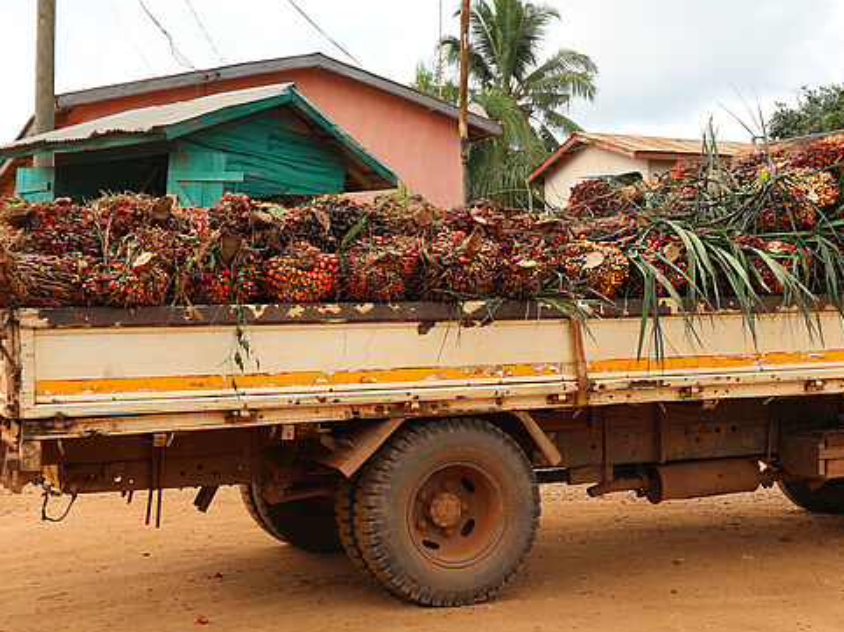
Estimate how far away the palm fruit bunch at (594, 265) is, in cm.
582.4
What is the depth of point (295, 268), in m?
5.215
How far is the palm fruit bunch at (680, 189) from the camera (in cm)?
677.5
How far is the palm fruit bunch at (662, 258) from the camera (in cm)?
599.2
